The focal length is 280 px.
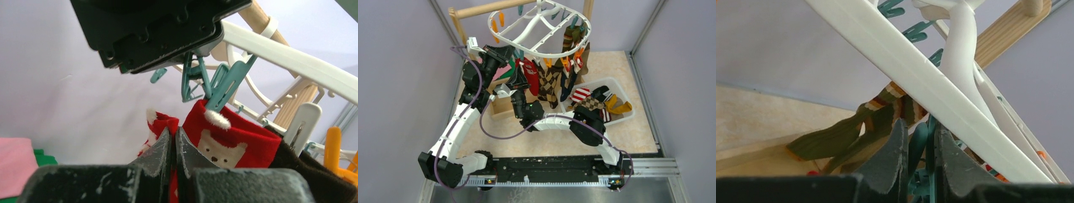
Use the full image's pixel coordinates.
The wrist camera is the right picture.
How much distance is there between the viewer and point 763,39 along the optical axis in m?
0.581

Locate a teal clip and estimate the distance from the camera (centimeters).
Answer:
[921, 148], 13.6 centimeters

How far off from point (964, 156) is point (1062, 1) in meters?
0.927

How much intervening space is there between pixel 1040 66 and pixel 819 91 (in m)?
0.655

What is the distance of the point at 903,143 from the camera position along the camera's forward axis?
11.2 centimetres

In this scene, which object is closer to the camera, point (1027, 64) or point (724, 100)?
point (724, 100)

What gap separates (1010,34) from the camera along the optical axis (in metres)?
0.418

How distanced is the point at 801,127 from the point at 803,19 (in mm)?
265

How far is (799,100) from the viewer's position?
75.5 cm

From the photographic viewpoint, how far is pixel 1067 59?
2.501 feet

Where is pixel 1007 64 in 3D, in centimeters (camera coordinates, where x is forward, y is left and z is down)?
(86.8, -36.8, -11.8)

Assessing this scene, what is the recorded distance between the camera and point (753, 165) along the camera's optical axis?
551 millimetres

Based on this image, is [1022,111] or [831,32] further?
[1022,111]

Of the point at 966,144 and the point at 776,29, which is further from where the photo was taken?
the point at 776,29

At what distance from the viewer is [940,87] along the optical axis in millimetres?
121

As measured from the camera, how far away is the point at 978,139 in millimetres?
133

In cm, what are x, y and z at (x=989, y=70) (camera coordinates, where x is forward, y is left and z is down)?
(90.4, -31.7, -10.5)

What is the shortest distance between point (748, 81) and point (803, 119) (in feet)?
0.494
